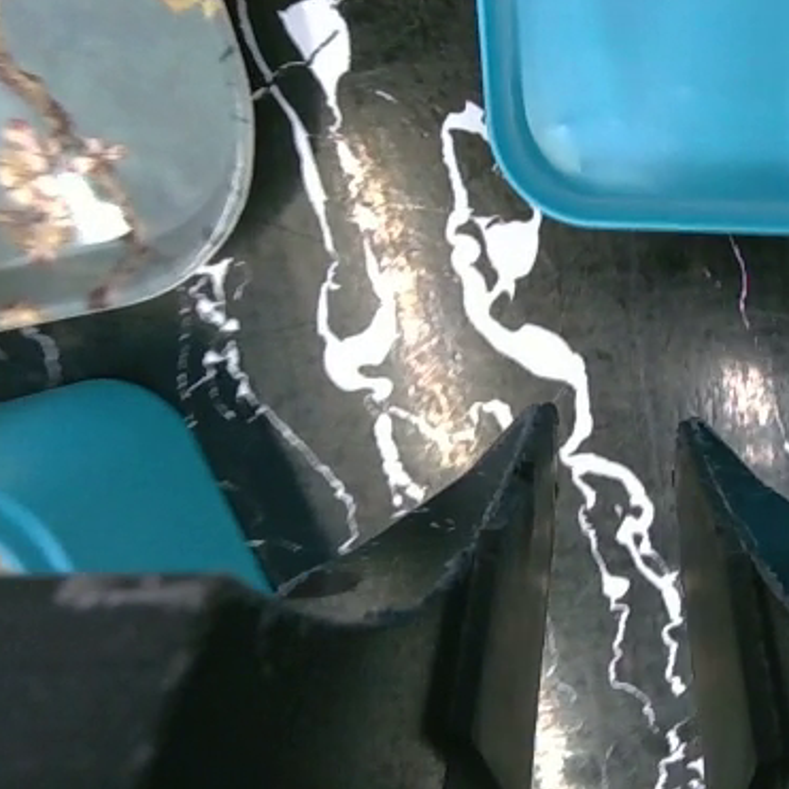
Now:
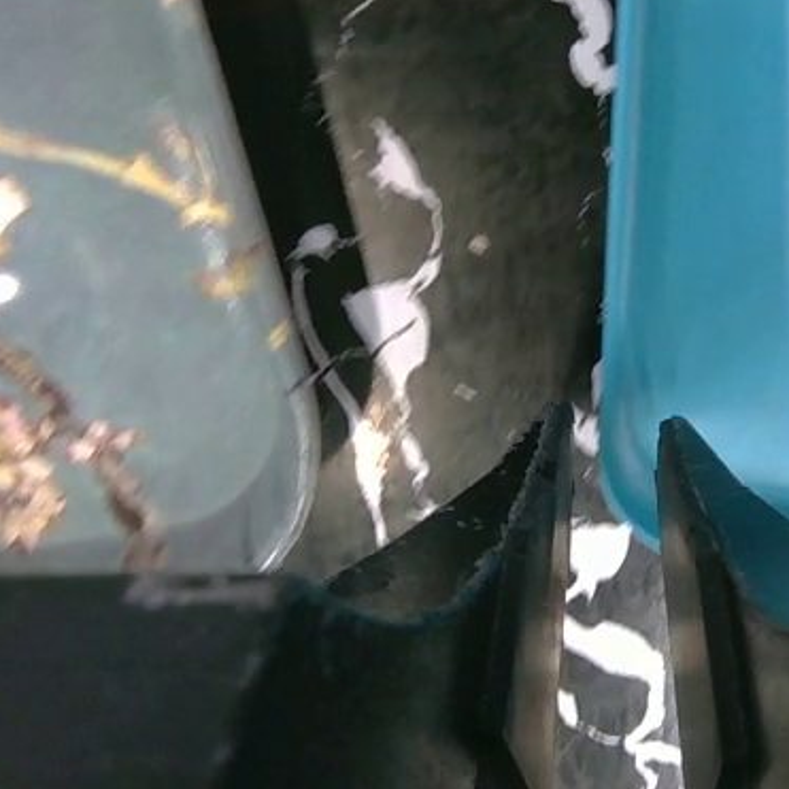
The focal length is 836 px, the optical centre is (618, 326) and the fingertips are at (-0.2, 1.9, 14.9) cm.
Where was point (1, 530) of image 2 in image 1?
[25, 244]
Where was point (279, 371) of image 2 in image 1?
[229, 84]
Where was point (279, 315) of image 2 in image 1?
[225, 31]
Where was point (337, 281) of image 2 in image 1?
out of view
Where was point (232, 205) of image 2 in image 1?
out of view
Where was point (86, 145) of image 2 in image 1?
out of view
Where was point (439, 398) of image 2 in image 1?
[363, 104]
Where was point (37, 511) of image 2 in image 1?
[51, 225]
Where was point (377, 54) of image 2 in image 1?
out of view
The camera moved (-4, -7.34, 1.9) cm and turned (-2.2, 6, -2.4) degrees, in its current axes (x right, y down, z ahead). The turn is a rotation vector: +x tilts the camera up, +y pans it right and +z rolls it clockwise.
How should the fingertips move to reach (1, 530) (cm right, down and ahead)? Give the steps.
Same point in image 1: (25, 244)
Lens distortion: small
Without the rotation = (25, 244) rotated by (2.2, -6, 2.4) degrees = (-116, 174)
Shift in y = 174 - 530 = -356 px
Pixels from centre = 174 - 326 = -152 px
Depth = (focal length × move down - pixels from centre × move ahead) / shift = (836 × (-7.34) - (-152) × 1.9) / (-356) = (-6136.24 - (-288.8)) / (-356) = -5847.44 / (-356) = 16.4 cm
Right of the camera ≈ -12.3 cm
Down from the camera ≈ 4.1 cm
Offset = (right, down, depth) - fingertips = (-12.3, 4.1, 16.4) - (-0.2, 1.9, 14.9) = (-12.1, 2.2, 1.5) cm
If I closed now, would that point be between the fingertips? no
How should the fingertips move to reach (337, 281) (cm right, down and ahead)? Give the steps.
Same point in image 1: out of view, so can't triangulate
Estimated depth ≈ 14.9 cm
Right of the camera = (x - centre x) × depth / focal length = (337 - 618) × 14.9 / 836 = -5.0 cm
Down from the camera = (y - centre y) × depth / focal length = (281 - 326) × 14.9 / 836 = -0.8 cm
Offset = (right, down, depth) - fingertips = (-5.0, -0.8, 14.9) - (-0.2, 1.9, 14.9) = (-4.8, -2.7, 0.0) cm
If I closed now, would that point be between the fingertips? no
